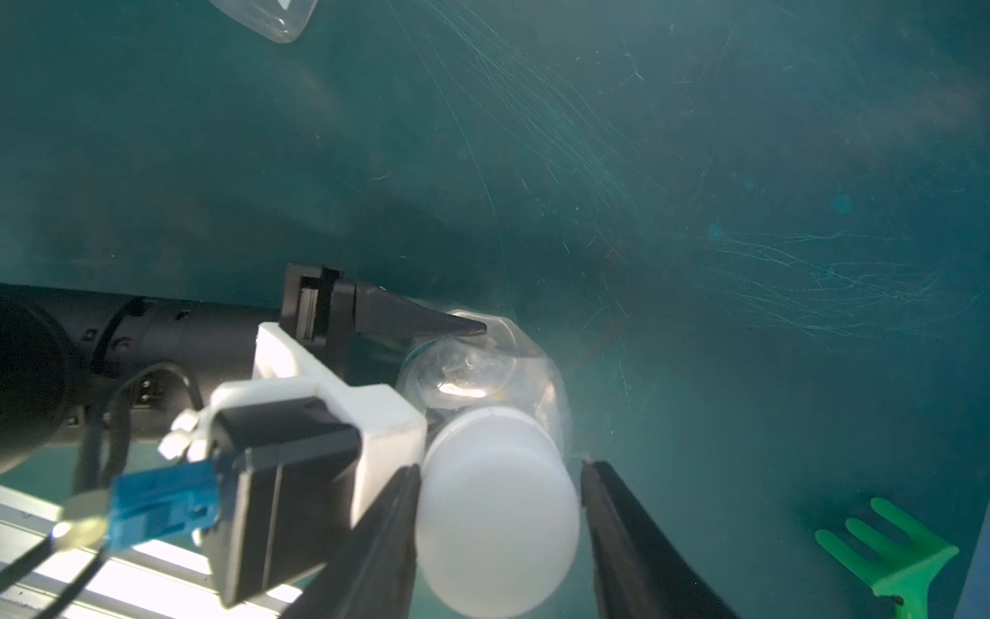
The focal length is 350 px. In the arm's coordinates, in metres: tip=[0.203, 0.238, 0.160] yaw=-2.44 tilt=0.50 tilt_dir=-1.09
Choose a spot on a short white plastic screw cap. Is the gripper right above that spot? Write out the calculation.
Short white plastic screw cap: at (498, 514)
Where the gripper would land: (497, 488)
Gap right in the image ≈ -0.001 m
Gap up in the image ≈ -0.002 m
Image right, in the arm's axes = (cos(yaw), sin(yaw)) = (cos(-2.44), sin(-2.44)) = (-0.764, -0.645)
Image up, in the arm's axes = (-sin(yaw), cos(yaw)) = (0.645, -0.764)
Move = gap right · image right + gap up · image up = -0.001 · (-0.764, -0.645) + (-0.002) · (0.645, -0.764) = (-0.001, 0.002) m
Target = tip + move = (0.203, 0.238) + (-0.001, 0.002) = (0.202, 0.240) m
Distance to move = √((-0.001)² + 0.002²) = 0.002 m
Lined up (within 0.02 m)? 0.002 < 0.02, so yes
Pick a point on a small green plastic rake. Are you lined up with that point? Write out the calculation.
Small green plastic rake: at (899, 556)
Where the gripper would land: (497, 488)
Gap right in the image ≈ 0.313 m
Gap up in the image ≈ -0.125 m
Image right, in the arm's axes = (cos(yaw), sin(yaw)) = (cos(-2.44), sin(-2.44)) = (-0.764, -0.645)
Image up, in the arm's axes = (-sin(yaw), cos(yaw)) = (0.645, -0.764)
Move = gap right · image right + gap up · image up = 0.313 · (-0.764, -0.645) + (-0.125) · (0.645, -0.764) = (-0.320, -0.106) m
Target = tip + move = (0.203, 0.238) + (-0.320, -0.106) = (-0.117, 0.132) m
Distance to move = √((-0.320)² + (-0.106)²) = 0.337 m
Lined up (within 0.02 m)? 0.337 ≥ 0.02, so no
